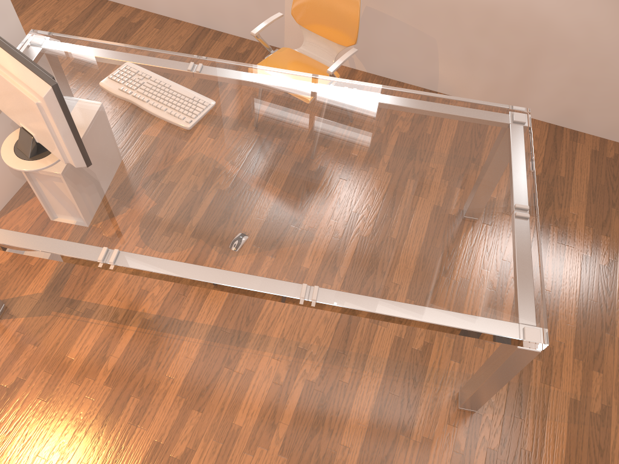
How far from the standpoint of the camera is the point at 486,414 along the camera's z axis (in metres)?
2.30

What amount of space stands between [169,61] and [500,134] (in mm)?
1441

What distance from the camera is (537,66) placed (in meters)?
3.07

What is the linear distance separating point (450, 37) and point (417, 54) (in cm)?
23

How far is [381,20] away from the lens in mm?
3188

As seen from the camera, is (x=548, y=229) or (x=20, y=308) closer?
(x=20, y=308)

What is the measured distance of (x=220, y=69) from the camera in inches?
91.7

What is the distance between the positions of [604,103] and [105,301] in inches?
115

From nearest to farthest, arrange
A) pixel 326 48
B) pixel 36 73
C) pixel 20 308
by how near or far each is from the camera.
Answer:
1. pixel 36 73
2. pixel 20 308
3. pixel 326 48

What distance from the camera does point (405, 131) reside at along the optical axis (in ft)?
7.14

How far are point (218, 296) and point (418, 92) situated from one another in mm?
1305

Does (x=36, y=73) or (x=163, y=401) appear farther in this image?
(x=163, y=401)

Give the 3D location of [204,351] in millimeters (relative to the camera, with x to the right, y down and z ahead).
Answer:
(-467, 535, 2389)

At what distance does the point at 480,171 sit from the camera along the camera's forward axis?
2.07 m

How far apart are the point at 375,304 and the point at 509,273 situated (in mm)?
485

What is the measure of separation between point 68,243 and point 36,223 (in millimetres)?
150

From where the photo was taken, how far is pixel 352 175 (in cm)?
203

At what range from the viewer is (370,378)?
236 centimetres

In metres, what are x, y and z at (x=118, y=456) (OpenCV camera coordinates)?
(-0.76, 0.89, 2.13)

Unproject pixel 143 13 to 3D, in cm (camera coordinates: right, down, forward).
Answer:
(-116, -153, 374)

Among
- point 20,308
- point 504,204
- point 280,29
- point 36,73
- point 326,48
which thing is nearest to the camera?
point 36,73

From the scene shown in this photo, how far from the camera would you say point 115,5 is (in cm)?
378

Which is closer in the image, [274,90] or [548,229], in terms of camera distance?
[274,90]
